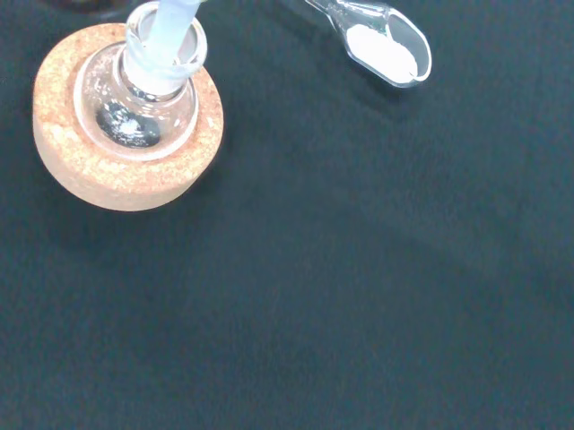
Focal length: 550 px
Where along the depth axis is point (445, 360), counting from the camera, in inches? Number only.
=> 12.0
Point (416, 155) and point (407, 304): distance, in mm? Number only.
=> 92
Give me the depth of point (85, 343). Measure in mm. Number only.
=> 232
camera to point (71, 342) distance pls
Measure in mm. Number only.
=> 229
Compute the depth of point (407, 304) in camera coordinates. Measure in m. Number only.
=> 0.305
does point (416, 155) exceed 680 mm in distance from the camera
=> No
